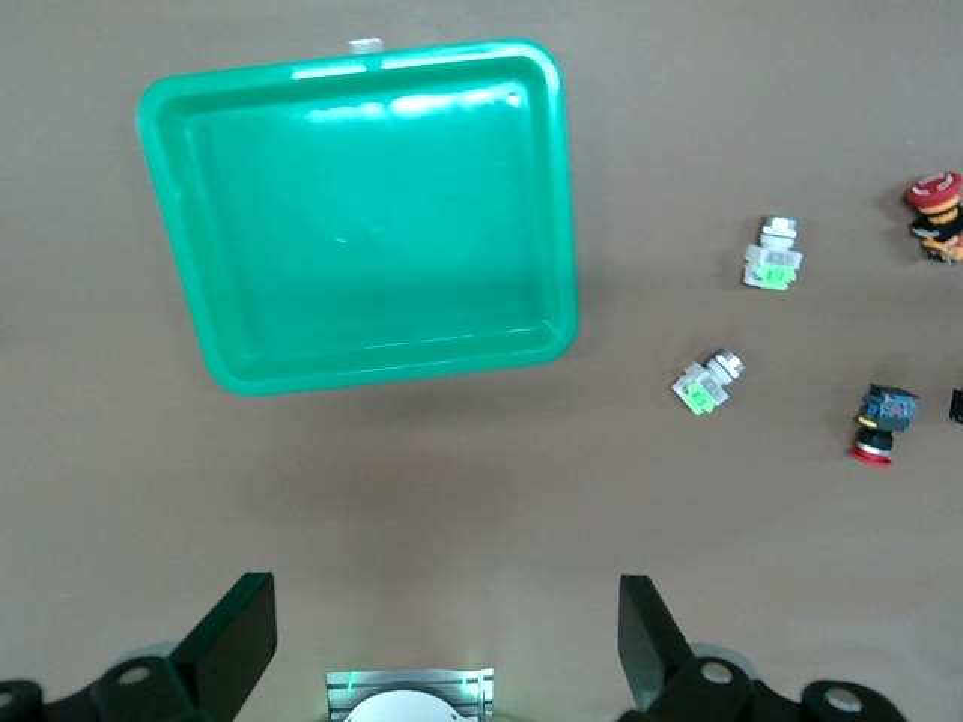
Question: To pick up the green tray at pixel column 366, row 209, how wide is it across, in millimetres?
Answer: My estimate is 330 mm.

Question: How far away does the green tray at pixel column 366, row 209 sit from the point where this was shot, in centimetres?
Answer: Depth: 50.2 cm.

